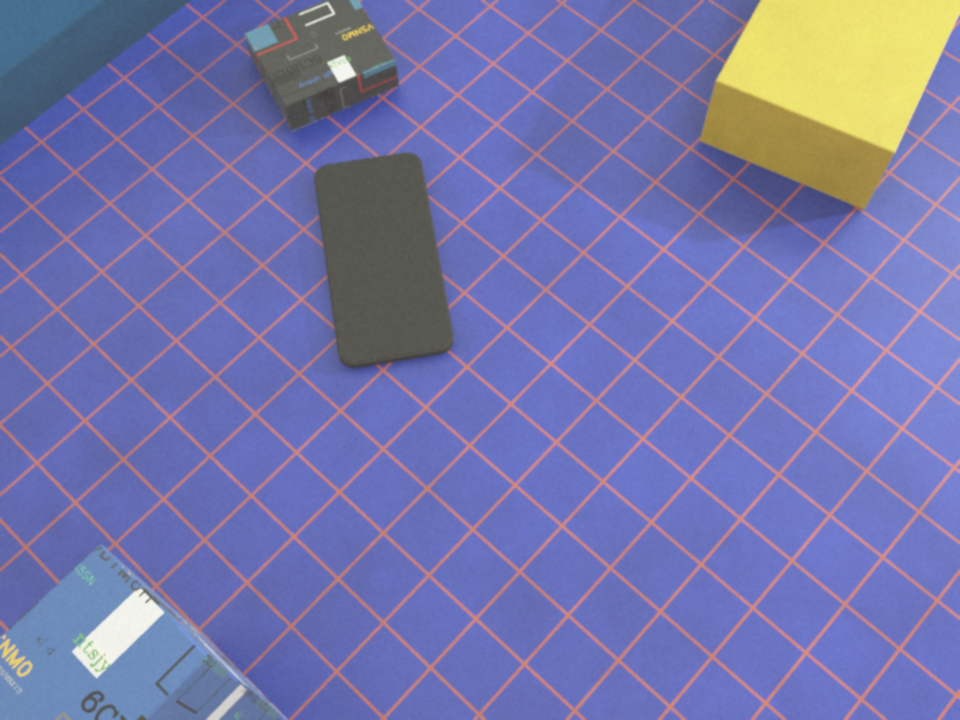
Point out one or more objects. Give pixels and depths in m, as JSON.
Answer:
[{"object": "box", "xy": [322, 60], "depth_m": 0.795}]

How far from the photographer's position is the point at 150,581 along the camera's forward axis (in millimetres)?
673

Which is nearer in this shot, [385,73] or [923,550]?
[923,550]

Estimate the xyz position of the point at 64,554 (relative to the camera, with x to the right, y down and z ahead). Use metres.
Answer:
(-0.244, 0.114, 0.681)

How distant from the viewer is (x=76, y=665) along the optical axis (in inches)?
18.10

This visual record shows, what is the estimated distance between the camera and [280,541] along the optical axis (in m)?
0.682

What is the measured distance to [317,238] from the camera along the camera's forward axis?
0.769 m

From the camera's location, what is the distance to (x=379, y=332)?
730 millimetres

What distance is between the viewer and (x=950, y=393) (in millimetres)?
715

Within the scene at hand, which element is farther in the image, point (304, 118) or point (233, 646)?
point (304, 118)

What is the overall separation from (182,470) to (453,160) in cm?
27.6

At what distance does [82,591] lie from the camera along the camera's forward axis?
0.472 metres

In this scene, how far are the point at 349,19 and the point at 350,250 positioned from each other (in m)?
0.175

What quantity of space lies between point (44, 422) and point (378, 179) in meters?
0.264

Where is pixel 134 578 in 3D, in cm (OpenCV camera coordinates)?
(-14.2, 9.0, 47.5)

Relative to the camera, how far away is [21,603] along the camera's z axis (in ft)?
2.195

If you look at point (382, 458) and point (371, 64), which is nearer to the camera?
point (382, 458)

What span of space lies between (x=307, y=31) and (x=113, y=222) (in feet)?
0.615
